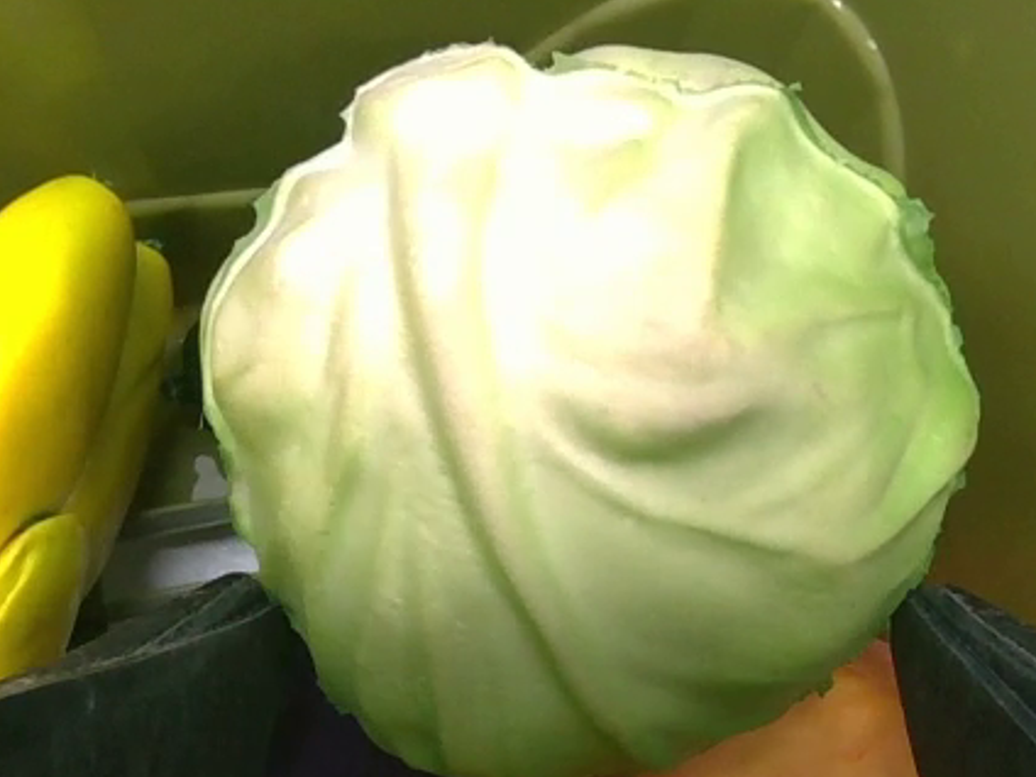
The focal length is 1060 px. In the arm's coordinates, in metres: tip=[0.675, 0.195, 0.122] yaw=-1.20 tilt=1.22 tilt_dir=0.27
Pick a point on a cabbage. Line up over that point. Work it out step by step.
Cabbage: pixel (594, 404)
Going straight down, the gripper lands at: (587, 595)
Error right in the picture ~ -0.014 m
Error up in the picture ~ 0.006 m
Picture right, in the arm's axes = (cos(yaw), sin(yaw)) = (cos(-1.20), sin(-1.20)) = (0.362, -0.932)
Picture up, in the arm's axes = (-sin(yaw), cos(yaw)) = (0.932, 0.362)
Move = error right * picture right + error up * picture up = -0.014 * (0.362, -0.932) + 0.006 * (0.932, 0.362) = (0.001, 0.015) m
Goal = tip + move = (0.675, 0.195) + (0.001, 0.015) = (0.676, 0.210) m
Distance to move = sqrt(0.001**2 + 0.015**2) = 0.015 m
Lined up already (within 0.02 m)? 0.015 < 0.02, so yes
